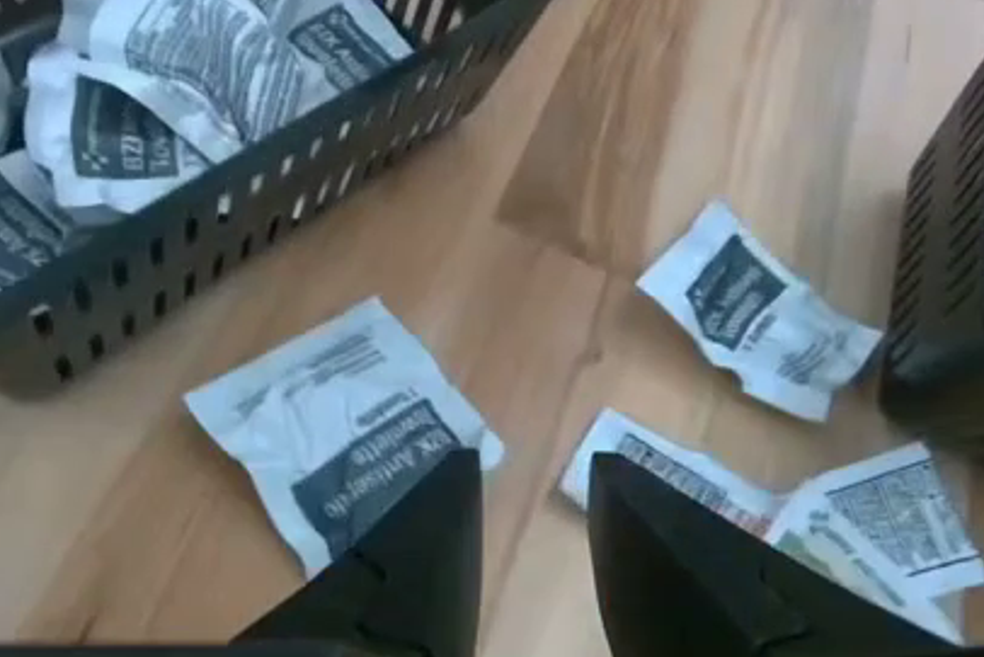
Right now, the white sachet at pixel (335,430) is 59 mm from the gripper tips.
